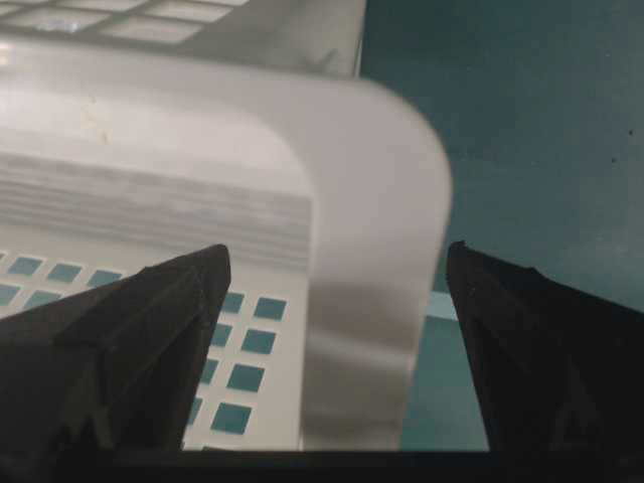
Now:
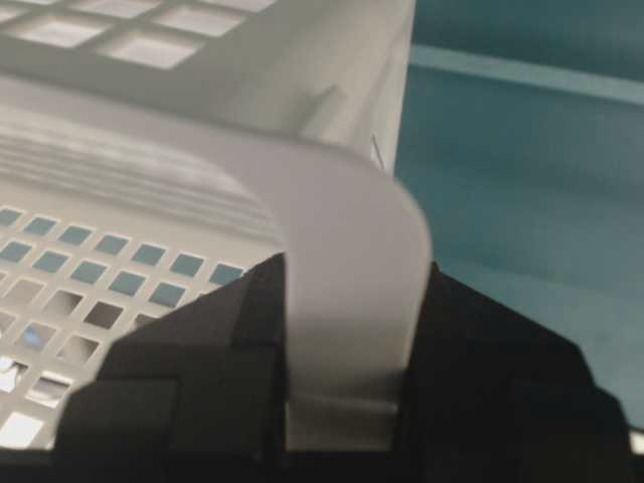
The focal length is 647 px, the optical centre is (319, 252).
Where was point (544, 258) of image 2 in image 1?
out of view
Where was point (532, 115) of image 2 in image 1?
[438, 354]
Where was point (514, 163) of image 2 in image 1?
[419, 412]
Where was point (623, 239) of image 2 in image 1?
out of view
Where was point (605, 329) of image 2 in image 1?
out of view
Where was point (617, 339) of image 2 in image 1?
out of view
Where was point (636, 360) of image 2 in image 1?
out of view
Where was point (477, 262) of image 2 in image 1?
out of view
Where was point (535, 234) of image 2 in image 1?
out of view
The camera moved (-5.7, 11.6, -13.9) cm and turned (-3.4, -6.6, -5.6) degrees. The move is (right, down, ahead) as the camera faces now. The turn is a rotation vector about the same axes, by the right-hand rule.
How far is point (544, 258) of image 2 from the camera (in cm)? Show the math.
Same point in image 1: out of view, so can't triangulate
Estimated depth ≈ 45.2 cm
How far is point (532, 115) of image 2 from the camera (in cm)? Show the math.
Same point in image 1: (438, 354)
Lens distortion: small
Corrected for the turn = (438, 354) rotated by (3.4, 6.6, 5.6) degrees = (507, 332)
Parallax in y = 332 − 115 = 217 px
Pixels from centre = 332 − 252 = 80 px
Depth = (focal length × move down − pixels from centre × move ahead) / parallax = (647 × 11.6 − 80 × (-13.9)) / 217 = (7505.2 − (-1112)) / 217 = 8617.2 / 217 = 39.7 cm
